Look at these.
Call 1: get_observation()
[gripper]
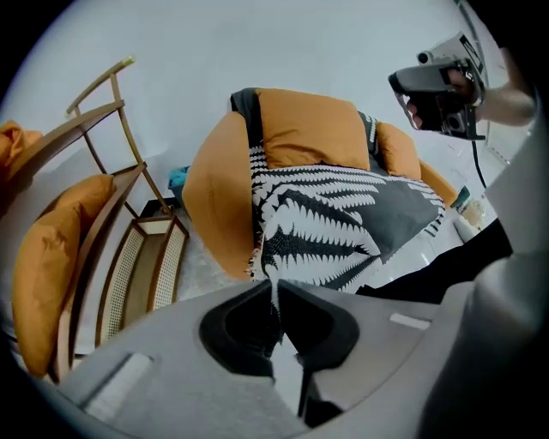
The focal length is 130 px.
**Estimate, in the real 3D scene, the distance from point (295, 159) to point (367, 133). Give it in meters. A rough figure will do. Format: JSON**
{"result_m": 0.68}

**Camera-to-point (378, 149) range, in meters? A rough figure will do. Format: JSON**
{"result_m": 0.71}

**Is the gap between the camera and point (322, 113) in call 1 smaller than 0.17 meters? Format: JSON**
{"result": false}

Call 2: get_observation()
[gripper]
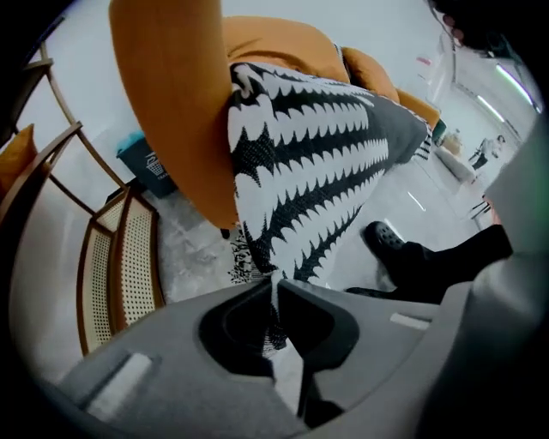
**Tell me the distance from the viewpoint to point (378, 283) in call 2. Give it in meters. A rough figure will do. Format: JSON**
{"result_m": 0.35}

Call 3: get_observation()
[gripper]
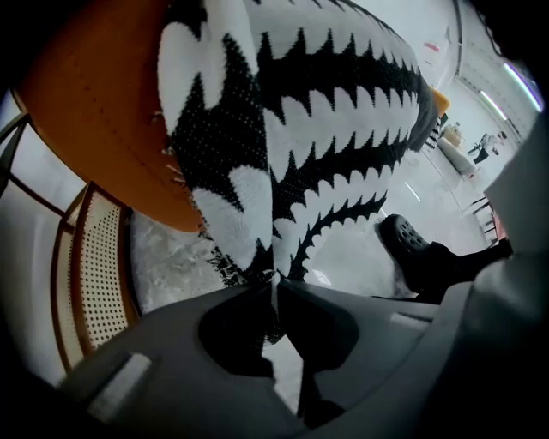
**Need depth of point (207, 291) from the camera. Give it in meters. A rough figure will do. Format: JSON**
{"result_m": 0.28}

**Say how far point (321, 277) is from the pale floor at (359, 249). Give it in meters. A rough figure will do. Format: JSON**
{"result_m": 0.14}

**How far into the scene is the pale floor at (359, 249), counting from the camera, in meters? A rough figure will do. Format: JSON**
{"result_m": 0.32}

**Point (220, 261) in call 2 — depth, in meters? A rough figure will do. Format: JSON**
{"result_m": 0.41}

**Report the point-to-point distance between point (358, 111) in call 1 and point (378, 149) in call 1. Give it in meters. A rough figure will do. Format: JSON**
{"result_m": 0.30}

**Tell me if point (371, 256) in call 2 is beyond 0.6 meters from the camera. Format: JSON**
{"result": false}

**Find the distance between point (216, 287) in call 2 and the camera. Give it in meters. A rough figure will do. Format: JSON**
{"result_m": 0.37}

